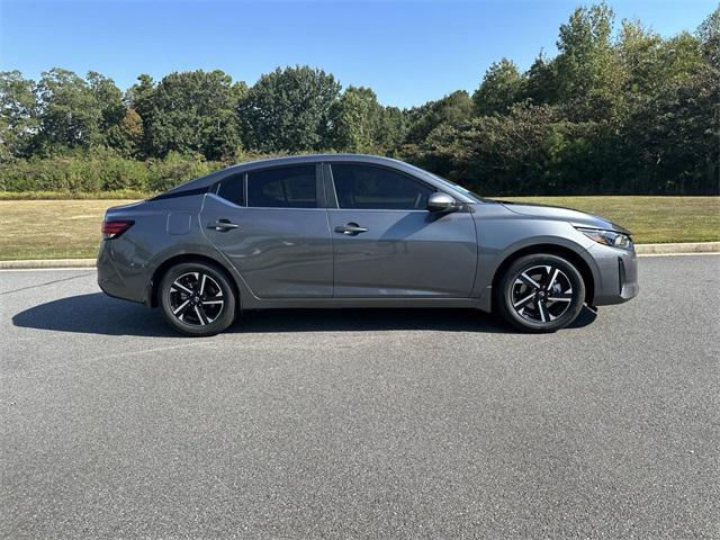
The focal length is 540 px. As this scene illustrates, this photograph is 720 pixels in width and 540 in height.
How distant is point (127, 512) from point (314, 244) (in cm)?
283

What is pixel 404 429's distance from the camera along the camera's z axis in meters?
3.21

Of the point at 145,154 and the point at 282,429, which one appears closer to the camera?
the point at 282,429

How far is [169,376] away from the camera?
4.16 m

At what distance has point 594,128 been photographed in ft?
115

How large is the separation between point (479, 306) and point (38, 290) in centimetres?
598

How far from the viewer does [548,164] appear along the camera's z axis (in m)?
35.3

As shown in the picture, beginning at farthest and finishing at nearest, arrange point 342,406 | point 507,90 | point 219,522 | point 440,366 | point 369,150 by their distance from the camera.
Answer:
point 369,150 > point 507,90 > point 440,366 > point 342,406 > point 219,522

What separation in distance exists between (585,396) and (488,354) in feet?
3.12

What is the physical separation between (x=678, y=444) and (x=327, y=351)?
2642mm

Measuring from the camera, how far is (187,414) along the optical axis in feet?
11.5

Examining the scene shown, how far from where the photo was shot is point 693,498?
249 centimetres

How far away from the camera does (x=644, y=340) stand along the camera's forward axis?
4742 mm

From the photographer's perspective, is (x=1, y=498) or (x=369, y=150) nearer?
(x=1, y=498)

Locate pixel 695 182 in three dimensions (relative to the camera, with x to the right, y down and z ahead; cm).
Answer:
(1785, -463, 2872)

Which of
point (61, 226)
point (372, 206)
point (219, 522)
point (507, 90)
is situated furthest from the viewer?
point (507, 90)

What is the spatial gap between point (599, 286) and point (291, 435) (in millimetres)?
3214

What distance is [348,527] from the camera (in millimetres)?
2357

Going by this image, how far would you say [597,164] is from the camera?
109 feet

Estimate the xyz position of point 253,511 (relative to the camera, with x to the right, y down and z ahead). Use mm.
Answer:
(-489, 1110, 2484)

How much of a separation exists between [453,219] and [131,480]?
3.30 m

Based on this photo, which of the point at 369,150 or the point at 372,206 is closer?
the point at 372,206

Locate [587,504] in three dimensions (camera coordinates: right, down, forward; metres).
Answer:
(1.05, 1.08, 2.48)
